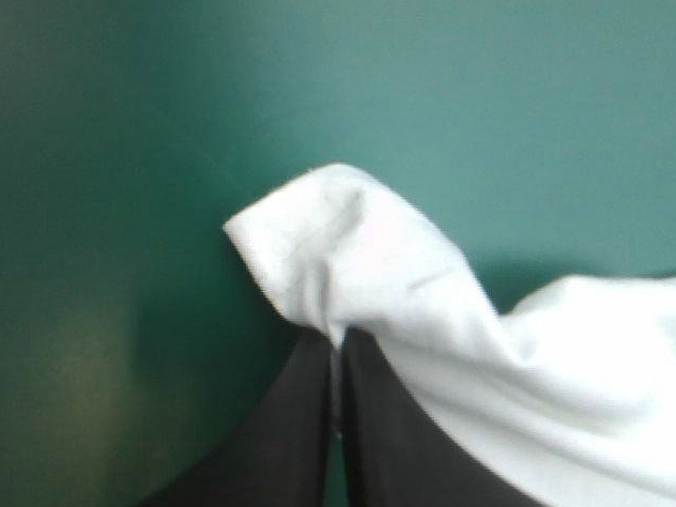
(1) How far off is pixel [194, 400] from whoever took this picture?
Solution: Its depth is about 13.9cm.
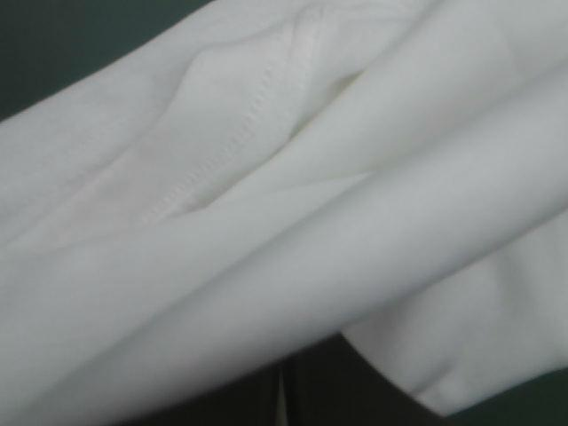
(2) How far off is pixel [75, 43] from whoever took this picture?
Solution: Its depth is about 10.9cm.
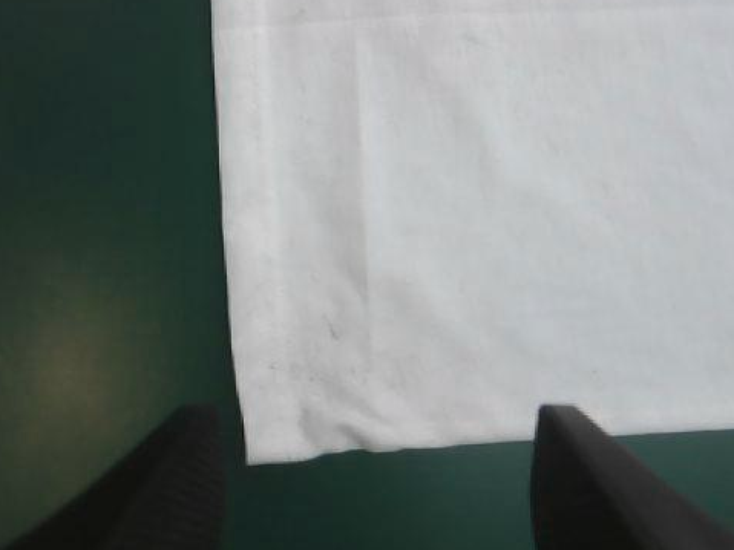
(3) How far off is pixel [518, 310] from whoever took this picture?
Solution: Its depth is about 28.9cm.
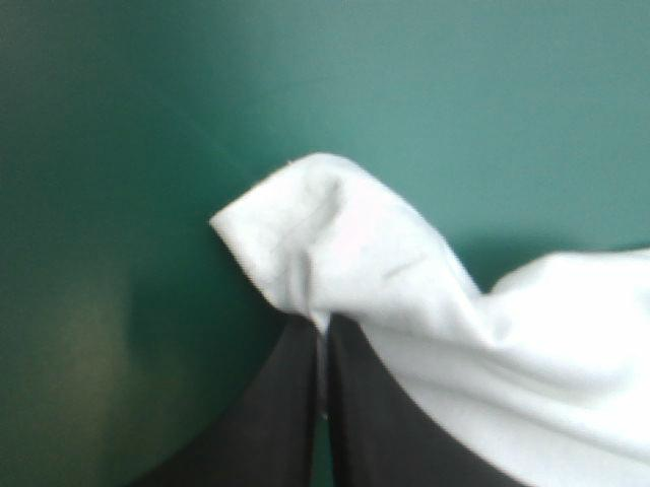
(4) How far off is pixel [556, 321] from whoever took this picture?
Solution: Its depth is about 12.2cm.
